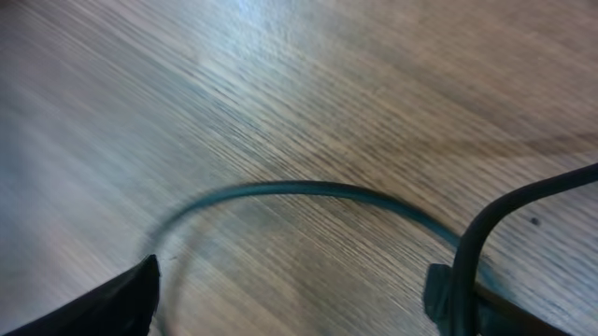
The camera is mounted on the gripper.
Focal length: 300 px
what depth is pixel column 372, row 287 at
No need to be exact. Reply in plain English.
That's 14 centimetres.
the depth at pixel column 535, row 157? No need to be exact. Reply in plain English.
Maybe 11 centimetres.
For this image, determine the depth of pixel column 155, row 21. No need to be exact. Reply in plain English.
The camera is 15 centimetres from pixel column 155, row 21.
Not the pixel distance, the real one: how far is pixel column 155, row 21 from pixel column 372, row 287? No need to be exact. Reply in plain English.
About 17 centimetres.
